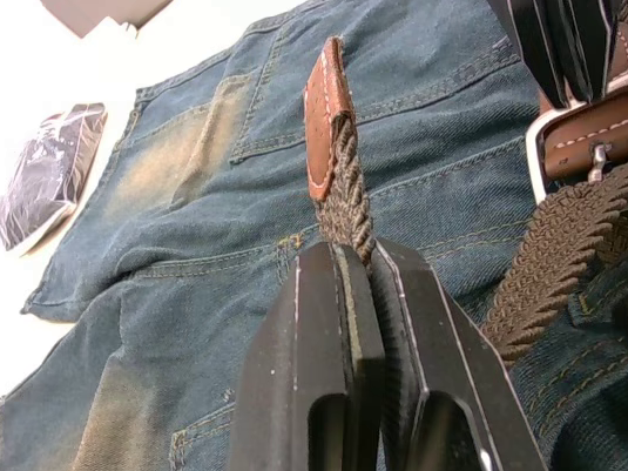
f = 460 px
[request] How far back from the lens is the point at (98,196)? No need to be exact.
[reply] 487mm.
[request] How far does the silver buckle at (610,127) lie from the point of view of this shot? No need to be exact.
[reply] 148mm.
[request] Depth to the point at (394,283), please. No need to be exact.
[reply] 71mm.
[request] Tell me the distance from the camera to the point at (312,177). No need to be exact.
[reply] 126mm.
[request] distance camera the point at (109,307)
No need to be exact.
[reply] 313mm.
